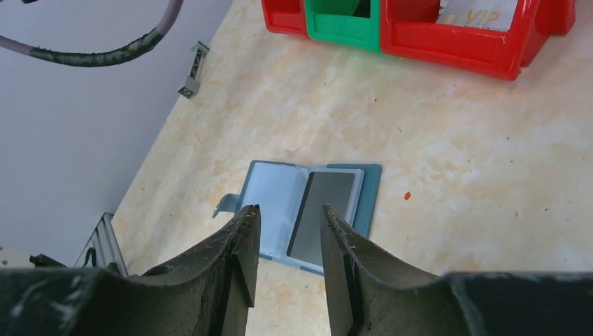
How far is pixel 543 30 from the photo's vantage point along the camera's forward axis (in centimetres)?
20.5

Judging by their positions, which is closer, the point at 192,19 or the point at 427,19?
the point at 427,19

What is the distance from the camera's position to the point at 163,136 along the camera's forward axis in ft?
2.192

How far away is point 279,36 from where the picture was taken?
19.33 inches

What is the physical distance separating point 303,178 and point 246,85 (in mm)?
256

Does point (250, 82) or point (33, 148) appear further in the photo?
point (33, 148)

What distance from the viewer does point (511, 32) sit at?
0.184 m

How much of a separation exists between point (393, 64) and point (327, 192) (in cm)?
14.6

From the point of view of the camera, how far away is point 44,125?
612mm

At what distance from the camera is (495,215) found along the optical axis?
196 mm

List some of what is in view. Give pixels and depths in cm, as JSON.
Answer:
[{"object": "small teal-blue folding card holder", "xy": [269, 203], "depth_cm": 31.9}, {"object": "marbled desk", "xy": [455, 161], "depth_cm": 22.6}]

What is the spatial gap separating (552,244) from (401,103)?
0.159 metres

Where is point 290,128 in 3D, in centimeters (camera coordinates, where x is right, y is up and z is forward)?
(-0.8, 5.1, 37.6)

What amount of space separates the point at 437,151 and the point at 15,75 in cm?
73.9

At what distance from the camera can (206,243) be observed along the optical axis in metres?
0.094

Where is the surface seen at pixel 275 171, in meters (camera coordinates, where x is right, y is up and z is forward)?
(-0.023, -0.002, 0.329)

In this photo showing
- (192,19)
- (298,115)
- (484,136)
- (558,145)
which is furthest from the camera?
(192,19)

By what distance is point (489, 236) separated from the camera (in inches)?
7.61
